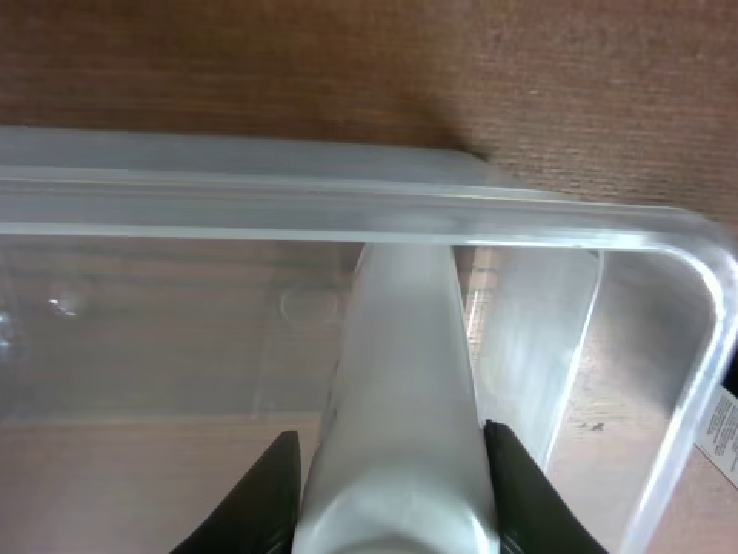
Estimate the camera's range to point (x=228, y=383).
Options: 0.931 meters | 0.092 meters | 0.199 meters | 0.431 meters
Answer: 0.199 meters
what is the distance from camera to point (x=68, y=408) minus the distance to point (x=362, y=139)
Options: 0.047 meters | 0.031 meters | 0.021 meters | 0.014 meters
Answer: 0.031 meters
Which is nearer to us in this shot, point (x=303, y=25) or point (x=315, y=517)?
Options: point (x=303, y=25) | point (x=315, y=517)
Answer: point (x=315, y=517)
How much distance separates the camera from point (x=709, y=240)?
Options: 0.081 meters | 0.047 meters | 0.238 meters | 0.139 meters
Answer: 0.081 meters
